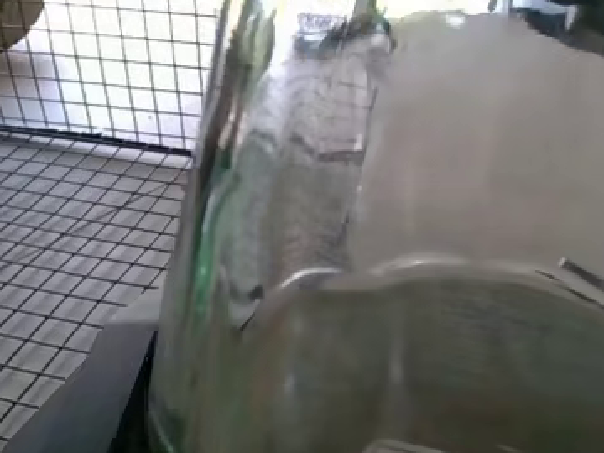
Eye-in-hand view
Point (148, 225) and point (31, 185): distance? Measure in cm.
around 7.0 cm
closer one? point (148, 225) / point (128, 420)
point (128, 420)
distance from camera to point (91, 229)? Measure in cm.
around 27.6 cm
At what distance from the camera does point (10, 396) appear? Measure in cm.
around 19.4 cm
